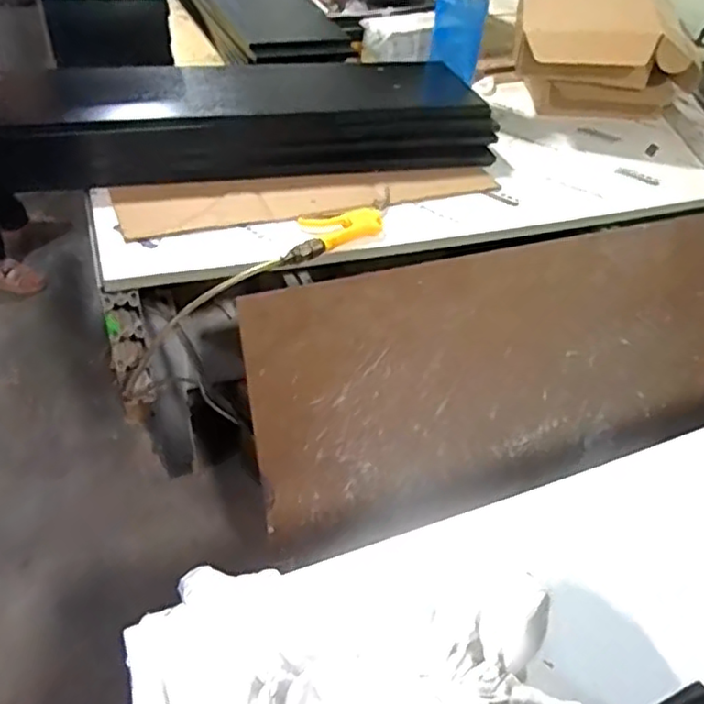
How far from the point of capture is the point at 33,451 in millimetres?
1761

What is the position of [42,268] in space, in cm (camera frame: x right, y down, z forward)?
(-113.0, -30.6, 239.3)

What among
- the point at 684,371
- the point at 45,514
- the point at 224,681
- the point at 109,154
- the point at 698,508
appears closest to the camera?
the point at 224,681

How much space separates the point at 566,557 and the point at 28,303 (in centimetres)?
215.8

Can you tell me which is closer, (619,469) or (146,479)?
(619,469)

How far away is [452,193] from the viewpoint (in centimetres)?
112.1

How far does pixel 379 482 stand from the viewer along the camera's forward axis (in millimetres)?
1240

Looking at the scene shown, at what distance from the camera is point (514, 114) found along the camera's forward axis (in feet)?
4.564

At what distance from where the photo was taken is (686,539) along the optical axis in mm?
623

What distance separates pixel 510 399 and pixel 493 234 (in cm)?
35.4

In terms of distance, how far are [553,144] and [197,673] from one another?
3.844 ft

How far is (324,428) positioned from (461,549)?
57.9 centimetres

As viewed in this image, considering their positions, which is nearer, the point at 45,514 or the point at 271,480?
the point at 271,480

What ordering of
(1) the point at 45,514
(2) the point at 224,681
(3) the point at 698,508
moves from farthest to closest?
(1) the point at 45,514, (3) the point at 698,508, (2) the point at 224,681

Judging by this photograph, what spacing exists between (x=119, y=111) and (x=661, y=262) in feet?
3.325

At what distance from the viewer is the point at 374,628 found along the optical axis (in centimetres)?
50.4

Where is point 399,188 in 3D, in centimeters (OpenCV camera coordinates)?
(7.9, -27.5, 110.3)

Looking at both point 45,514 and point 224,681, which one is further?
point 45,514

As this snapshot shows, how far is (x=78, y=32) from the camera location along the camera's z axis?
3.885ft

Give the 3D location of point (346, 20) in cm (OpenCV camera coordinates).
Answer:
(-1.1, -73.5, 145.3)

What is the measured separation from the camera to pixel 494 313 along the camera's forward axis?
115.6 centimetres

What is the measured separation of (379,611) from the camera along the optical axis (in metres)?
0.517

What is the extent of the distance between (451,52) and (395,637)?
118.9 centimetres
